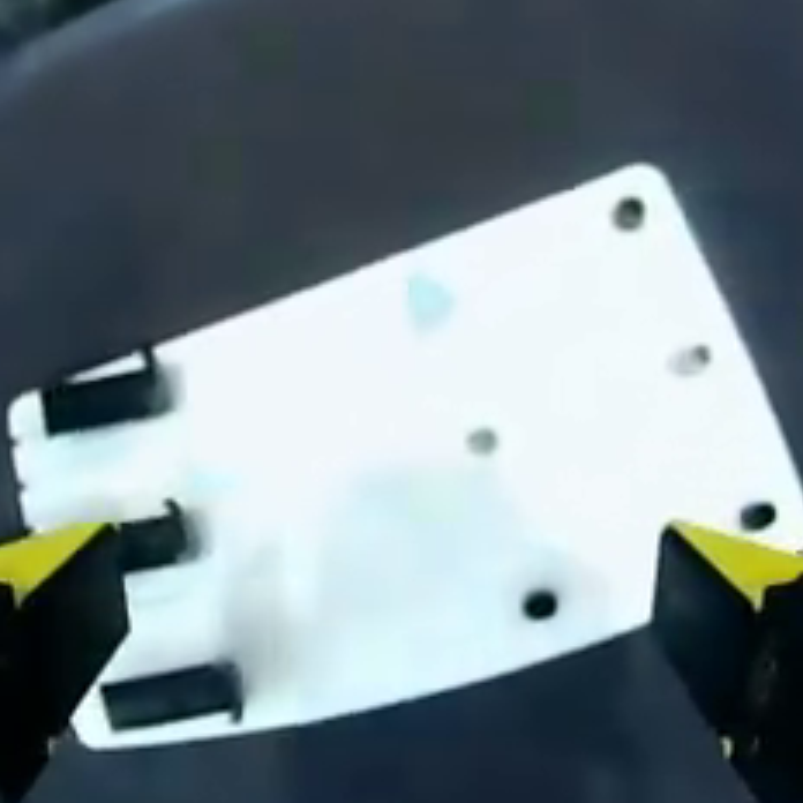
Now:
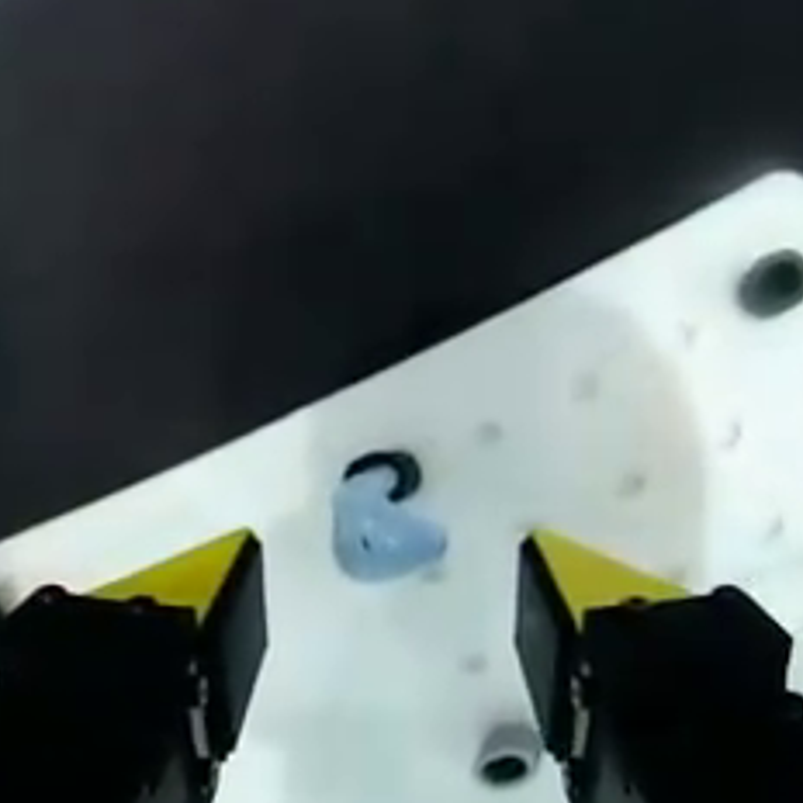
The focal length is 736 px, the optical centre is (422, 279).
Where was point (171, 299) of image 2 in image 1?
[302, 200]
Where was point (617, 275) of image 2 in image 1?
[546, 203]
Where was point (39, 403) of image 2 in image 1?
[202, 255]
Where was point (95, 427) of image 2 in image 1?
[242, 268]
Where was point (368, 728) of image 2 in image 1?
[395, 430]
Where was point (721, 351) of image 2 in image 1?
[594, 242]
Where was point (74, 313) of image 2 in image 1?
[234, 204]
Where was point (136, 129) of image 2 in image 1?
[284, 107]
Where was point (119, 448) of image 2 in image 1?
[258, 280]
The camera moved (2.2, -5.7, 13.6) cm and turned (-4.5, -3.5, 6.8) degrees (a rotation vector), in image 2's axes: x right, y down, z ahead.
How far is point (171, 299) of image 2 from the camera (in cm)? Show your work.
Match in image 1: (302, 200)
Lens distortion: too large to triangulate
Depth by eye ≈ 16.6 cm
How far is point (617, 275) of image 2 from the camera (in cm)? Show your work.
Match in image 1: (546, 203)
Lens distortion: small
With the camera's turn undone = (546, 203) rotated by (4.5, 3.5, -6.8) degrees = (581, 126)
Disparity in y = 126 − 275 = -149 px
Pixels from centre = 126 − 279 = -153 px
Depth = (focal length × move down − pixels from centre × move ahead) / disparity = (736 × (-5.7) − (-153) × 13.6) / (-149) = (-4195.2 − (-2080.8)) / (-149) = -2114.4 / (-149) = 14.2 cm
